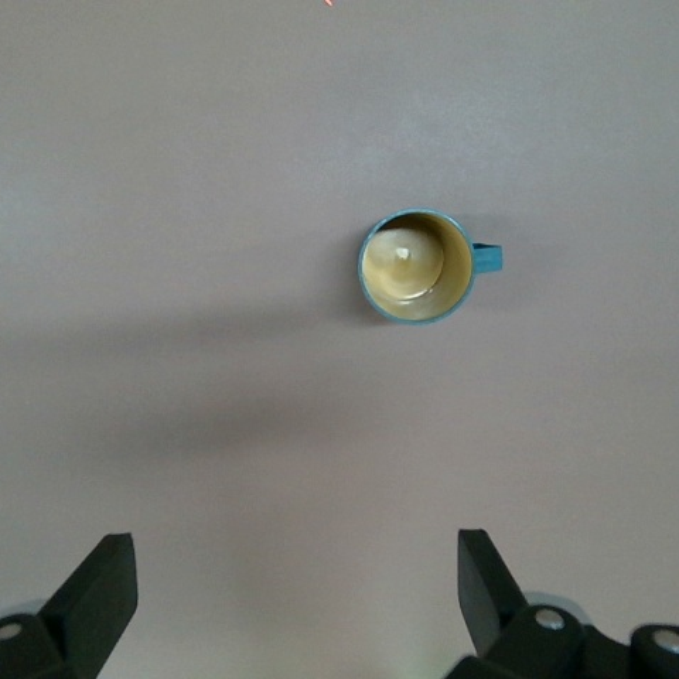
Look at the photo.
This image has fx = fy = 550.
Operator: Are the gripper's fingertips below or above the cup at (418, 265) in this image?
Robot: Below.
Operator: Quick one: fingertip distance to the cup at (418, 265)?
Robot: 351 millimeters.
